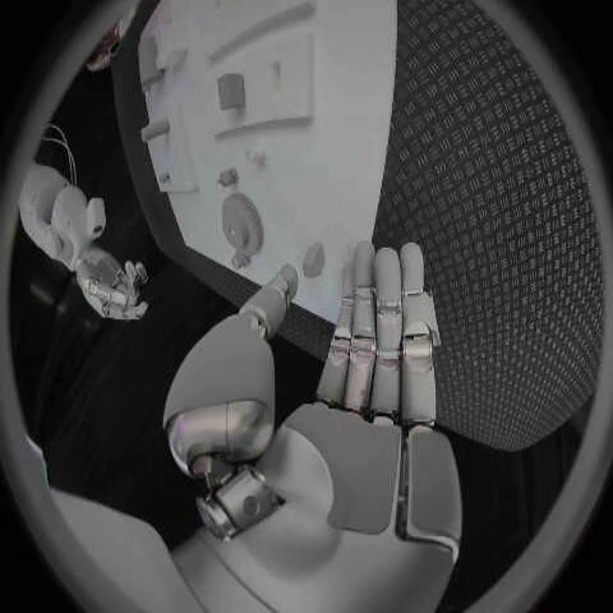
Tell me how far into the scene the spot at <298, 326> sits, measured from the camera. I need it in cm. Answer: 26.7 cm
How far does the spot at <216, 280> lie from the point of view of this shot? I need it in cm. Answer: 34.7 cm
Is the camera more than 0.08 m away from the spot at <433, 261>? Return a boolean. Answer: true
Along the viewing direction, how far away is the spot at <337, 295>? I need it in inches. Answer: 7.2 in
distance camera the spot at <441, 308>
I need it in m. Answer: 0.129 m
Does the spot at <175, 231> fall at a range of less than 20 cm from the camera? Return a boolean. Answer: false
